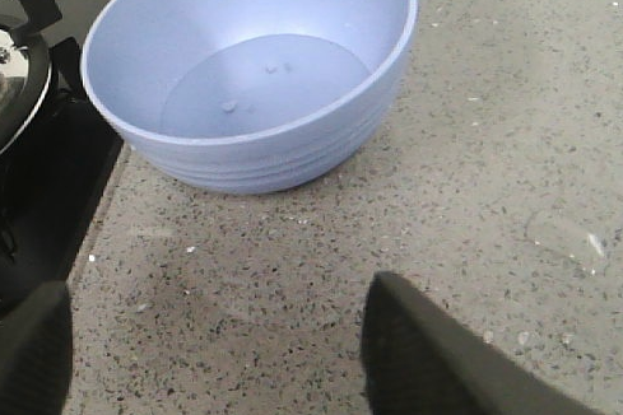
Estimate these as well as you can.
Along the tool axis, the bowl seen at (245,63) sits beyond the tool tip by 0.24 metres.
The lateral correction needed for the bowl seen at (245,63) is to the right.
